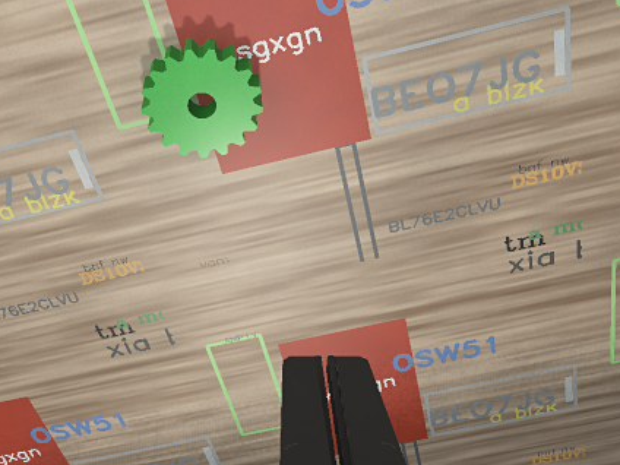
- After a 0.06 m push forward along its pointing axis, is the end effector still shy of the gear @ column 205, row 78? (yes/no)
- Yes
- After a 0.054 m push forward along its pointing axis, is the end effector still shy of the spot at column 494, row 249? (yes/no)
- Yes
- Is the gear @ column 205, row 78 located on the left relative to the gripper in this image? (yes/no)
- Yes
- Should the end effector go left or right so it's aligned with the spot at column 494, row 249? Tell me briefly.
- The lateral correction needed for the spot at column 494, row 249 is to the right.
